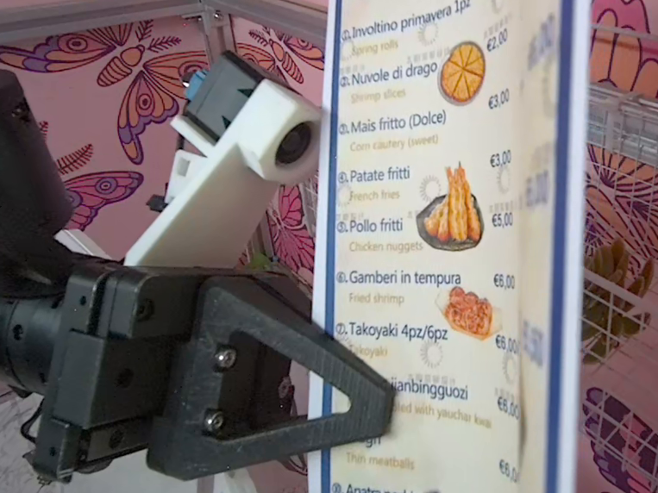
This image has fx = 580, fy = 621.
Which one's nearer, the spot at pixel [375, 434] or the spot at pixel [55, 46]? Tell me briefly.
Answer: The spot at pixel [375, 434] sits closer.
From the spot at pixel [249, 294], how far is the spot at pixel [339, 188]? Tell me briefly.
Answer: Around 4.7cm, point to point.
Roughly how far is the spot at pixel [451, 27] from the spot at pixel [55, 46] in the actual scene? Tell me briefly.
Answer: I'd say 73.0cm.
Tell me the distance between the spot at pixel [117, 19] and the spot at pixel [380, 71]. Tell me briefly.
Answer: Around 68.2cm, point to point.
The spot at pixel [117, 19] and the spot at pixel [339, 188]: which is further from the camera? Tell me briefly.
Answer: Probably the spot at pixel [117, 19].
